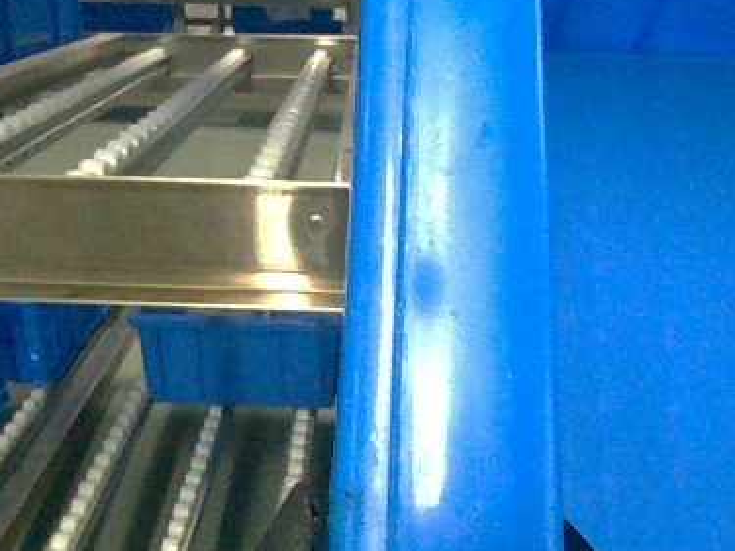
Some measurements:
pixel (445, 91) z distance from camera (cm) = 8.9
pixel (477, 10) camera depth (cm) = 9.3
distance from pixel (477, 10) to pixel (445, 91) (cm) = 1.2
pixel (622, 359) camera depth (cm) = 24.2
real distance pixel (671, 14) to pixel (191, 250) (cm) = 42.8
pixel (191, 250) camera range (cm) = 60.9
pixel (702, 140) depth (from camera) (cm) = 26.4
